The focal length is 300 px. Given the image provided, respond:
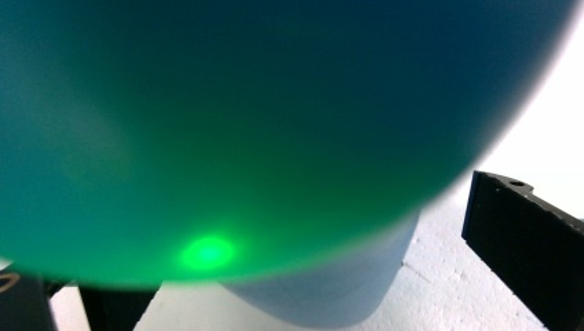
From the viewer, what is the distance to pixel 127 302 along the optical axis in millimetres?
68

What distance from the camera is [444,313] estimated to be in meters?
0.14

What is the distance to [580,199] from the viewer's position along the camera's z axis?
0.15 m

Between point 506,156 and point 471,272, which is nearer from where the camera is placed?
point 471,272

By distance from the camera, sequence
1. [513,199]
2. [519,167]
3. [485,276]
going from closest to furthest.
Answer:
1. [513,199]
2. [485,276]
3. [519,167]

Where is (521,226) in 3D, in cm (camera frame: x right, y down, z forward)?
(5.6, 1.5, 7.2)

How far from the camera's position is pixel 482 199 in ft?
0.28

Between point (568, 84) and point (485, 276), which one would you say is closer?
point (485, 276)

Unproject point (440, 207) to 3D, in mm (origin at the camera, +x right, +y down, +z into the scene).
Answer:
(81, 23, 162)

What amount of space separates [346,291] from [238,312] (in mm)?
56

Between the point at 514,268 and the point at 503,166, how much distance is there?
115mm

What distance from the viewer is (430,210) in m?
0.16

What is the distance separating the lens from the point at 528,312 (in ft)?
0.44

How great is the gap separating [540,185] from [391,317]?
0.11 meters

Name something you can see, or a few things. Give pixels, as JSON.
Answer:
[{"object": "bottle", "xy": [240, 123]}]

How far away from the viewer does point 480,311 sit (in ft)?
0.45

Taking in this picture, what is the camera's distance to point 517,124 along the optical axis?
177 mm

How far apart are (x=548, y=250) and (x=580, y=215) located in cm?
12.2
